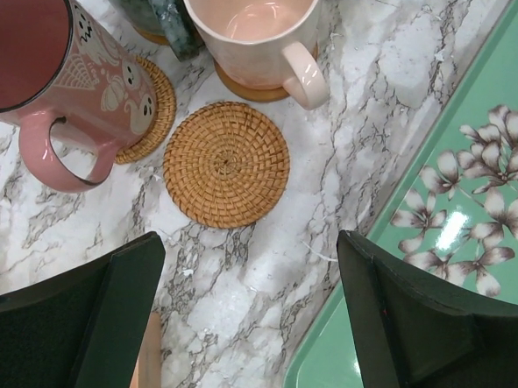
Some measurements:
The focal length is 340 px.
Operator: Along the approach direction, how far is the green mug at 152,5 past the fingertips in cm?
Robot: ~15.8 centimeters.
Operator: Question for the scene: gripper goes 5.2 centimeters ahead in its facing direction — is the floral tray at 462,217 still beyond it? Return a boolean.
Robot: True
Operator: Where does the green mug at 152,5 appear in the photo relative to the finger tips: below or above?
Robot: Above.
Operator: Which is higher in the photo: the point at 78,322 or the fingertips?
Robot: The fingertips.
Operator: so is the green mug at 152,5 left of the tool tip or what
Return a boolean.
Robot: True
